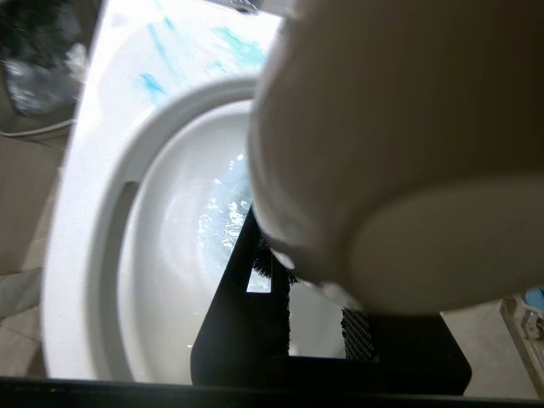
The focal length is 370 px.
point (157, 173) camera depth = 41cm
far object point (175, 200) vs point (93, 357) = point (175, 200)
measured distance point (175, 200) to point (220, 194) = 6cm
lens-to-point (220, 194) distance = 48cm
